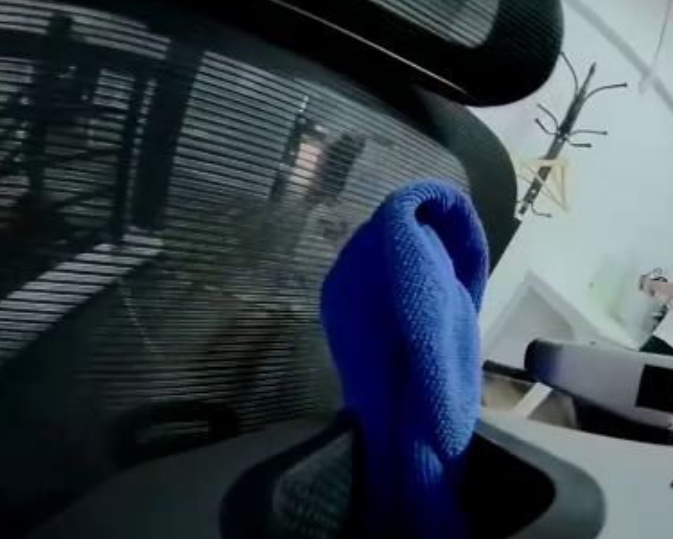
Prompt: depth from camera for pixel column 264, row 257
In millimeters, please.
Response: Somewhere near 164 millimeters.

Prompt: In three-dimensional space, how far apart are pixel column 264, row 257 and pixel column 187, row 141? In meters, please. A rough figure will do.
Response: About 0.08 meters apart.

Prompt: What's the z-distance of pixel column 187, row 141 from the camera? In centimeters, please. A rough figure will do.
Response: Depth: 13 centimeters.

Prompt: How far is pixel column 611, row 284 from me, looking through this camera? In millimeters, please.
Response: It's 1181 millimeters away.

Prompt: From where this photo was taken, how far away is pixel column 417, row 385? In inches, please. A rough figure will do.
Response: That's 3 inches.

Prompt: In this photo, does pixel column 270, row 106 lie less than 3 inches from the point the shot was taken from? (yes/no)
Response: no

